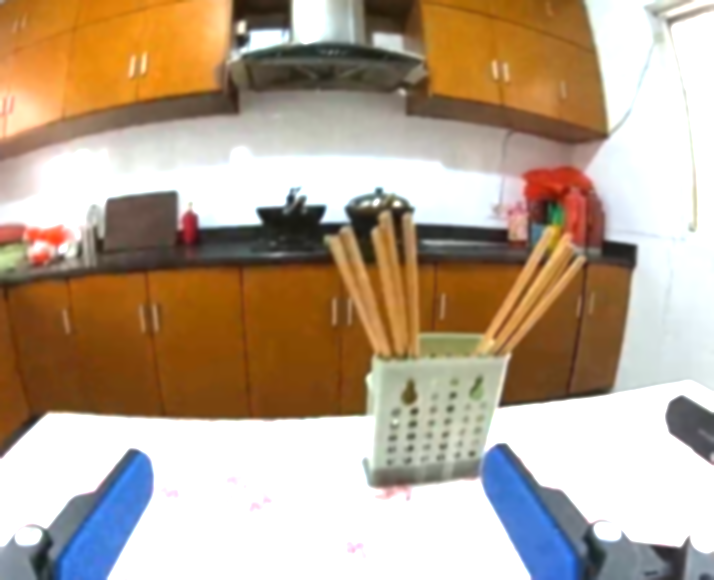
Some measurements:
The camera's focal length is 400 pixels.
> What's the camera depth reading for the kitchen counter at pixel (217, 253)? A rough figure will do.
147 centimetres.
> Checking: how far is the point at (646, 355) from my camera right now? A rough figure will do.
161 centimetres.
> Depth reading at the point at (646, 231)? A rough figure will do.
161 centimetres.
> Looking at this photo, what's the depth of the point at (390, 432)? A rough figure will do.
35 centimetres.
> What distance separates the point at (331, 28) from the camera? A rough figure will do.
155 centimetres.
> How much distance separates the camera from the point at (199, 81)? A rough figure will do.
144 centimetres.
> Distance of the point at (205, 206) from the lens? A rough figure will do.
188 centimetres.
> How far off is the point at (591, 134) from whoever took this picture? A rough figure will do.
184 centimetres.
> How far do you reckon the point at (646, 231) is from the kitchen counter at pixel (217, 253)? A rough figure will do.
204 centimetres.
